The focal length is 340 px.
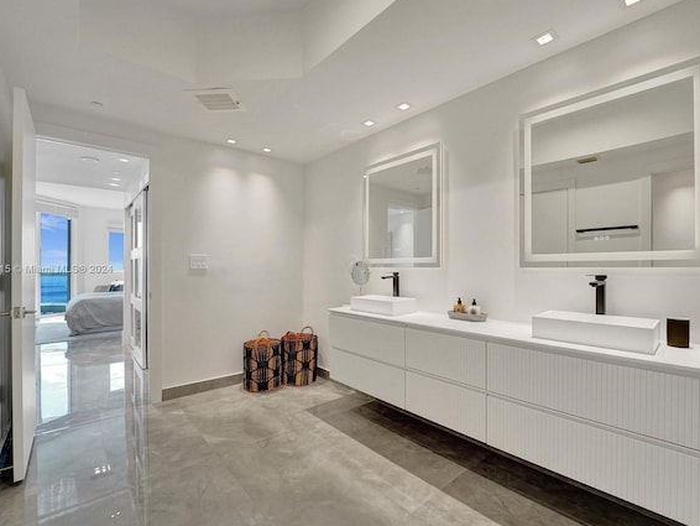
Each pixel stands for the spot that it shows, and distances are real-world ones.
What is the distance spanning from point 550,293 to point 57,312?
10.3 m

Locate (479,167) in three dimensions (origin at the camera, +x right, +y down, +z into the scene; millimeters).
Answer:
(943, -693, 2507)

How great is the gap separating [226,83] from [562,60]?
2176mm

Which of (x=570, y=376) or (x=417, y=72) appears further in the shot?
(x=417, y=72)

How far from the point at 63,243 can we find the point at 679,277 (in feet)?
35.3

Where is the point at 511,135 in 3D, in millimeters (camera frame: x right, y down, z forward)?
(1094, -862, 2333)

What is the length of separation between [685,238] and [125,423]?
3903mm

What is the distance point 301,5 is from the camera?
2288 millimetres

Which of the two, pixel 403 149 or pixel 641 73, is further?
pixel 403 149

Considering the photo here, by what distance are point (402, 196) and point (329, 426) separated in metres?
2.05

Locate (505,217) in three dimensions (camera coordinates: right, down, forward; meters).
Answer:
(1.07, -0.31, 2.35)

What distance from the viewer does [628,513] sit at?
172 centimetres

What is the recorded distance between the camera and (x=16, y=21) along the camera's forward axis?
1.84 metres

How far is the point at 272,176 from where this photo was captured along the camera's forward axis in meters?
4.01

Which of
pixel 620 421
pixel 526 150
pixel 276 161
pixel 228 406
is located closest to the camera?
pixel 620 421

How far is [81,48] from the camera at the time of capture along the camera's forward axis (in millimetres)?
2046

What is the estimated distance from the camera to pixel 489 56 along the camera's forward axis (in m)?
2.10

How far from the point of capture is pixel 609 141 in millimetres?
1929

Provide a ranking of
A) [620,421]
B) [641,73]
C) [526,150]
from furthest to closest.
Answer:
1. [526,150]
2. [641,73]
3. [620,421]

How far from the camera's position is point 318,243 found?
4049 millimetres

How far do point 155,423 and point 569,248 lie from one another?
10.8 ft

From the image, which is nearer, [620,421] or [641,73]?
[620,421]

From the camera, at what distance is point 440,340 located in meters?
2.19
